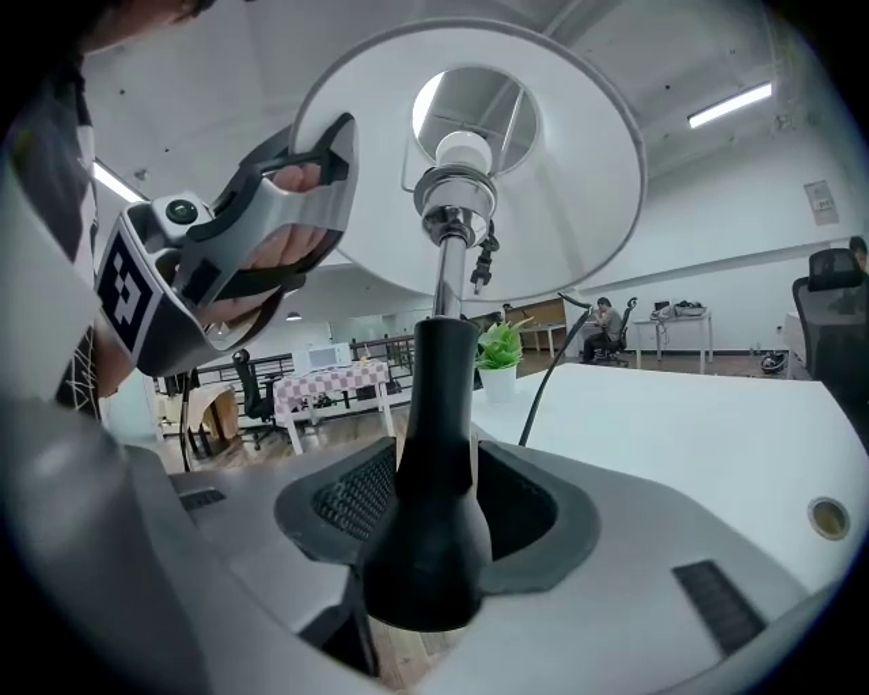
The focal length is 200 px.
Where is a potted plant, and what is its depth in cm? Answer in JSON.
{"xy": [498, 353], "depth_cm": 54.7}
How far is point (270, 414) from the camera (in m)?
1.900
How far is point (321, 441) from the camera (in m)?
1.938
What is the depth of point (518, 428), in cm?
41.2
